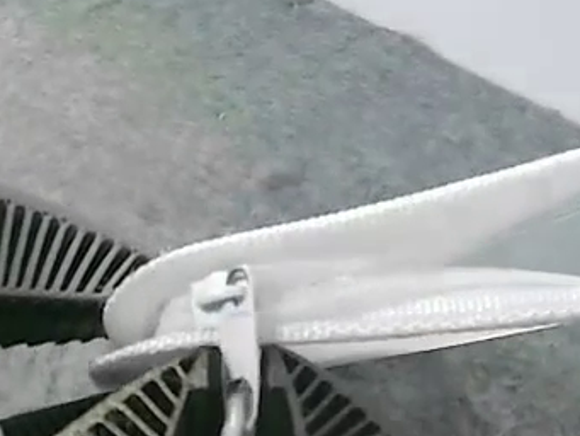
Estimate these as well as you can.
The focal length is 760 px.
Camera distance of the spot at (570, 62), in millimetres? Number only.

455

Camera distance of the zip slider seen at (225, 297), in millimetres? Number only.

137

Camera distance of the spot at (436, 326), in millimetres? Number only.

137

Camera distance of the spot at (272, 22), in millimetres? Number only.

486

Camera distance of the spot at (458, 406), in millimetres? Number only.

304

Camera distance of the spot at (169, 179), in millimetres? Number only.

373

